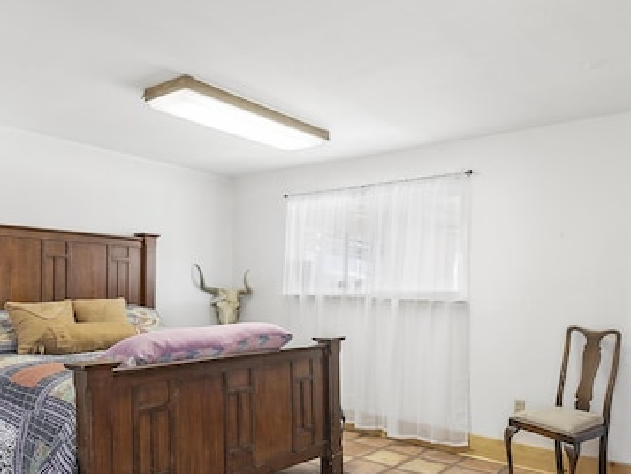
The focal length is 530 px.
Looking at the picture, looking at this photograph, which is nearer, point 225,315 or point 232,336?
point 232,336

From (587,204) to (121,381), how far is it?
9.77ft

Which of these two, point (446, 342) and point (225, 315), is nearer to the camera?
point (446, 342)

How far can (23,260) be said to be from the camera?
4.05 m

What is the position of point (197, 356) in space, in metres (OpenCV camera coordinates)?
(-0.59, 0.61, 2.68)

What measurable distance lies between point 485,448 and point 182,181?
11.7ft

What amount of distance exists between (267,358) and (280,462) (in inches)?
24.6

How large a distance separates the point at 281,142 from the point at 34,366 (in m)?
2.11

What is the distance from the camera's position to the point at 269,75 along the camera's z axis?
2.89 meters

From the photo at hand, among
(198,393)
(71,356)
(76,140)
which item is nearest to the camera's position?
(198,393)

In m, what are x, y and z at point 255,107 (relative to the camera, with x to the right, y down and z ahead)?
(-0.35, -0.77, 3.30)

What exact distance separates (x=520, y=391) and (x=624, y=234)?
4.15ft

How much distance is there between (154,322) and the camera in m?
4.37

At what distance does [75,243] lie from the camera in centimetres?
434

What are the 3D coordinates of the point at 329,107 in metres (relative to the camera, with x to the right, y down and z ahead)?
(0.10, -0.79, 3.36)

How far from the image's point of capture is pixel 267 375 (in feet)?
9.91

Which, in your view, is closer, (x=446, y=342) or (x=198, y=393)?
(x=198, y=393)

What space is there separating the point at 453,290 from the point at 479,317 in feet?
0.92

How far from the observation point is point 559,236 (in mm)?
3525

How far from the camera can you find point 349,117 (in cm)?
356

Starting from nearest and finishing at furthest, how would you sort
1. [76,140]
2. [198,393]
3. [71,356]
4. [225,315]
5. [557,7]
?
[557,7] → [198,393] → [71,356] → [76,140] → [225,315]

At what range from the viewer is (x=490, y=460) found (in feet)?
12.0

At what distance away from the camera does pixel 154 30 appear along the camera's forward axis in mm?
2449
